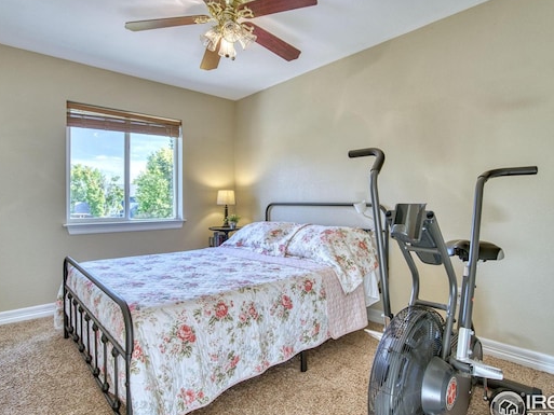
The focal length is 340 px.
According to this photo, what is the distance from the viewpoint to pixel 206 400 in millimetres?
1619

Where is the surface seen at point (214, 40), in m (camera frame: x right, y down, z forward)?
(-0.40, -1.06, 2.18)

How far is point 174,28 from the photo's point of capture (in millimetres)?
2769

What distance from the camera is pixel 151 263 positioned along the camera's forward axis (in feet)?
8.66

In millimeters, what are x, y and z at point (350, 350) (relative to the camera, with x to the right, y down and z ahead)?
(550, 1077, 2502)

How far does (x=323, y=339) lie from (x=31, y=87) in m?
3.41

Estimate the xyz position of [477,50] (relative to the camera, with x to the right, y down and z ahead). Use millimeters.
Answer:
(1447, -1133, 2460)

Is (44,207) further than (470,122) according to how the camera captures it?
Yes

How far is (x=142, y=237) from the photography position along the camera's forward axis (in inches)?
153

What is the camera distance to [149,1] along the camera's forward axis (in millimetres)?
2376

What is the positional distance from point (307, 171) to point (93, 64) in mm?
2435

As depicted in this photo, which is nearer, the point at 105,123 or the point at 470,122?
the point at 470,122

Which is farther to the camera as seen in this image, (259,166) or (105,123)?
(259,166)

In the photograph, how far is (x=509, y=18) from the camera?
2.32 metres

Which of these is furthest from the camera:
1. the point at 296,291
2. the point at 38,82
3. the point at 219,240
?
the point at 219,240

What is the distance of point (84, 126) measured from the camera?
11.5ft

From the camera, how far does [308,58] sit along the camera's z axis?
11.0 feet

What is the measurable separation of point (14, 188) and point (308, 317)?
114 inches

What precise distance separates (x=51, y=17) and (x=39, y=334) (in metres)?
2.51

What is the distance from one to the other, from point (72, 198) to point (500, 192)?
3816 mm

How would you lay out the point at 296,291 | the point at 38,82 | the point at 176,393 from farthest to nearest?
1. the point at 38,82
2. the point at 296,291
3. the point at 176,393

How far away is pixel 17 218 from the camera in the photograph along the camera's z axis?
10.2 ft

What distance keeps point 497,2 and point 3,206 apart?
4276mm
